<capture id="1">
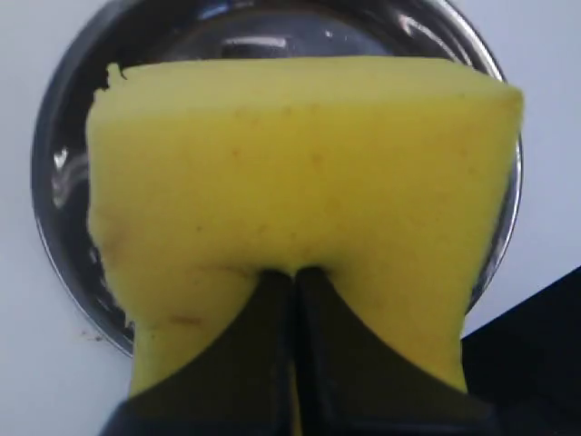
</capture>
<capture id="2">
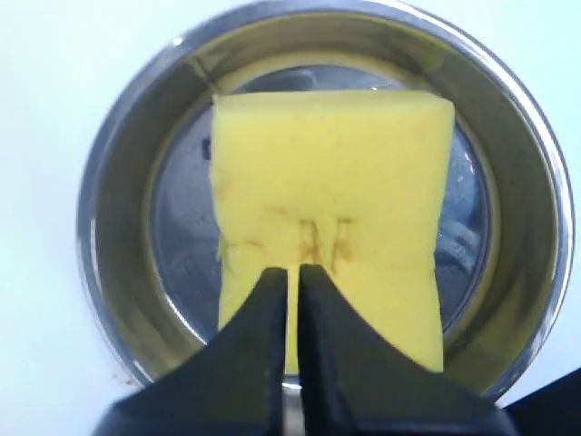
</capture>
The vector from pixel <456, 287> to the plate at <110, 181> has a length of 193 mm.
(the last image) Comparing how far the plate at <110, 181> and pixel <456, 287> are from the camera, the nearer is the plate at <110, 181>.
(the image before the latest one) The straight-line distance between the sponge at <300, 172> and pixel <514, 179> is 168 mm.
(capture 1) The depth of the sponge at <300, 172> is 115 mm.
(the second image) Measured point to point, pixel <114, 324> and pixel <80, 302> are 49 mm apart.
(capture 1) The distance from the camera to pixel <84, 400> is 282 mm.
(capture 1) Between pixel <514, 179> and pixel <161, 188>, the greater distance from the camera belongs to pixel <514, 179>.
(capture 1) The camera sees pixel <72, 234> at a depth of 219 mm.
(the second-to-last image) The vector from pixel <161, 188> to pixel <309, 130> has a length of 41 mm.
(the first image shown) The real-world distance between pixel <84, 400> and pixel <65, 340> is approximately 45 mm.
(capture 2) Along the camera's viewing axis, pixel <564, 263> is 219 mm out.
